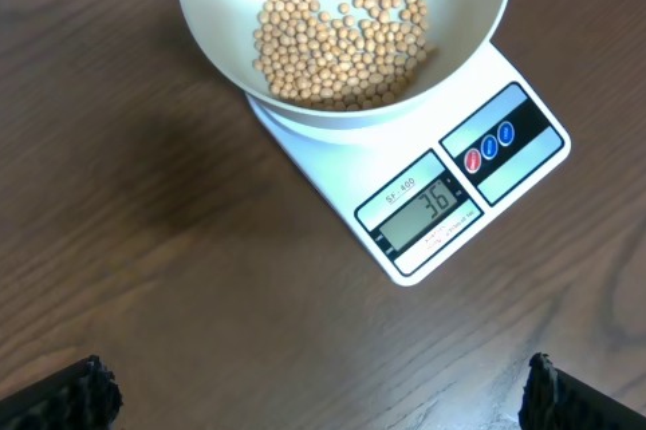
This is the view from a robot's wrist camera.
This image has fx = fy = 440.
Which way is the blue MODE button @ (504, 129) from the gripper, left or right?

right

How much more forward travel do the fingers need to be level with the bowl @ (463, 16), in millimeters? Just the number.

198

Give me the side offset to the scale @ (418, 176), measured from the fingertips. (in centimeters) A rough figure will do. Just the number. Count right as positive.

6

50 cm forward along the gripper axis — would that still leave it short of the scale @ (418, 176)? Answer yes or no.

No.

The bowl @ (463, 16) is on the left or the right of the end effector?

right

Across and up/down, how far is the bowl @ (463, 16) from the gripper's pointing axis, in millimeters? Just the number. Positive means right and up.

78, 76

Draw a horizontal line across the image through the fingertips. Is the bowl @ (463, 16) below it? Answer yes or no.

No.

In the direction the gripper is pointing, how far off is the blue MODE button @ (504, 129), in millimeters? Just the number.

220

